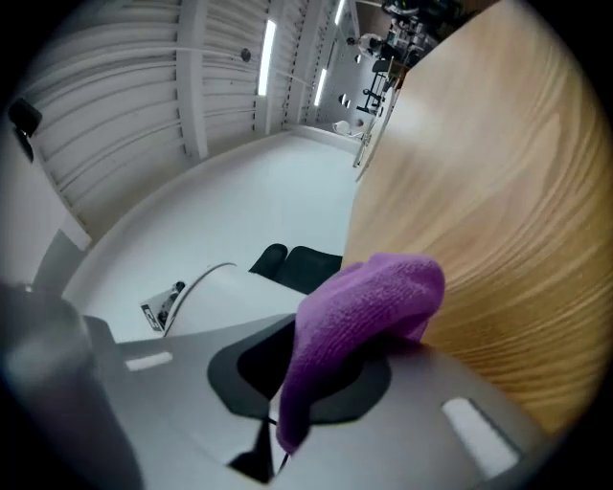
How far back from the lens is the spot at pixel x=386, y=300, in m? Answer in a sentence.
The camera sees the spot at pixel x=386, y=300 at a depth of 0.066 metres.
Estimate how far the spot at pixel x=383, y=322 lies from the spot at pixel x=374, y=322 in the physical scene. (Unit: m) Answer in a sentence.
Taking depth into account, the spot at pixel x=374, y=322 and the spot at pixel x=383, y=322 are 0.005 metres apart.
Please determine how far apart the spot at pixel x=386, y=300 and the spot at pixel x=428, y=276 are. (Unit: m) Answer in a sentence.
A string stretched from the spot at pixel x=386, y=300 to the spot at pixel x=428, y=276 would measure 0.032 metres.
